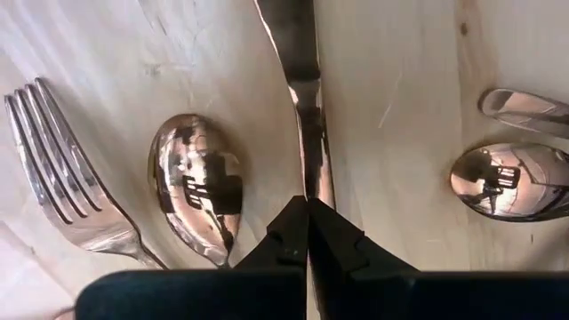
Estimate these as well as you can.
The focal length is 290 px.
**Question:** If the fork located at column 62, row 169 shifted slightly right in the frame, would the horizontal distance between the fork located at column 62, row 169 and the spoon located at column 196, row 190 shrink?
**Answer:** yes

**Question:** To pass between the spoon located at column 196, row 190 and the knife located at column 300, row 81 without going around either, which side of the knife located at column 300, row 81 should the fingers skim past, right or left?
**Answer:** left

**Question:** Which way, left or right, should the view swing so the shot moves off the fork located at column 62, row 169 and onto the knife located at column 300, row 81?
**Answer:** right

